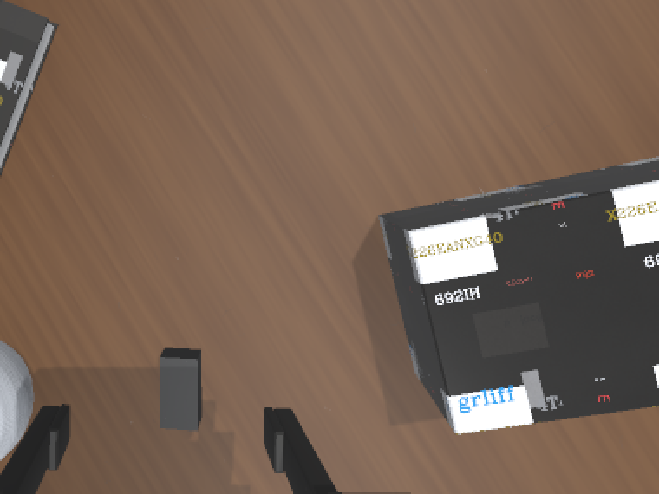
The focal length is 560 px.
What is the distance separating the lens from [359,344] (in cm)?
30.4

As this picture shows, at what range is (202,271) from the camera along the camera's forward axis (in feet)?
0.954

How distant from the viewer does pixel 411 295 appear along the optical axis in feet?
0.857

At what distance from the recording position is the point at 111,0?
26.4 centimetres

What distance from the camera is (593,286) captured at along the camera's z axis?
241 mm

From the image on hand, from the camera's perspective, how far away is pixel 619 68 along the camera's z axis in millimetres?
296

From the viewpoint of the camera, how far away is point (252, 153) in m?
0.284

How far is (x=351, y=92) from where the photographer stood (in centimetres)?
28.4

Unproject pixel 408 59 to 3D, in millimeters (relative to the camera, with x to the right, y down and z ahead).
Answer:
(36, -93, 285)

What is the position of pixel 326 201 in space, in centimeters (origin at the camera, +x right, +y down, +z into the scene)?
(-0.4, -2.4, 29.2)
